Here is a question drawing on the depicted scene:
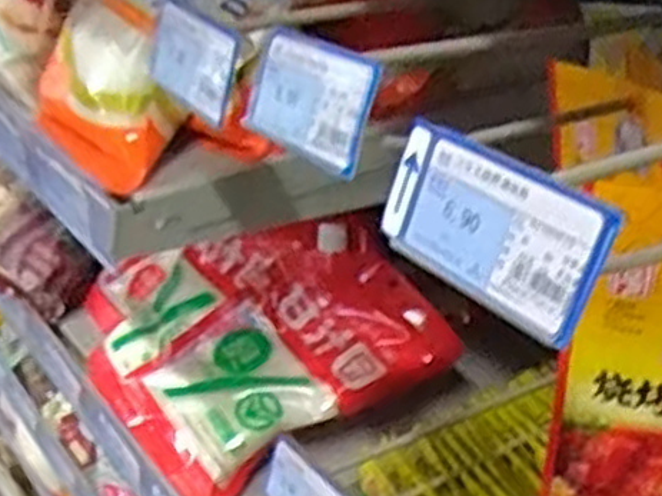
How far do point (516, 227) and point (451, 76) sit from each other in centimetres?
35.1

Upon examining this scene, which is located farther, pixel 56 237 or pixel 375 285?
pixel 56 237

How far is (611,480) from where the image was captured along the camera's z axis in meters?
0.428

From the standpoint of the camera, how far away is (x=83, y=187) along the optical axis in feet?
2.039

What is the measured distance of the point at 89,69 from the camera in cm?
63.9

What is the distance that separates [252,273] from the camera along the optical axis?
80.4 cm

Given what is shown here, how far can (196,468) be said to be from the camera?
71.1cm

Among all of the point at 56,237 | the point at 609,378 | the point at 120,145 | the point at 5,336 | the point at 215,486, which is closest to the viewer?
the point at 609,378

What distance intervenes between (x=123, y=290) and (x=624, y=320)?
0.669 metres

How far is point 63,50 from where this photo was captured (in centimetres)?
67.4

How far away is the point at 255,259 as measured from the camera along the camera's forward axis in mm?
809

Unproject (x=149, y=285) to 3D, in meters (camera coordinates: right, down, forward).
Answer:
(-0.166, 0.036, 0.954)

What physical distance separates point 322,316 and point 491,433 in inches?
6.48

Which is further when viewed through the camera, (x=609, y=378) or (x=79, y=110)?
(x=79, y=110)

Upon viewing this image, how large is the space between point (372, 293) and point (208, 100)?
324 millimetres

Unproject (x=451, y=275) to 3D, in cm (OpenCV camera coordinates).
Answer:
(3.7, 0.8, 31.2)

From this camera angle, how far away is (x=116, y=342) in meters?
0.852

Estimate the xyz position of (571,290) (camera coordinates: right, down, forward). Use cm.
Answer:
(6.5, 1.2, 27.0)

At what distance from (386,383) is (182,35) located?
33.6 centimetres

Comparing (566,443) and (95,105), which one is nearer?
(566,443)

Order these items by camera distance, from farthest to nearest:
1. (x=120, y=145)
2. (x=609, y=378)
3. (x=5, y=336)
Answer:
(x=5, y=336), (x=120, y=145), (x=609, y=378)

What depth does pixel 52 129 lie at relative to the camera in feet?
2.245

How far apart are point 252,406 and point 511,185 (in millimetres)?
449
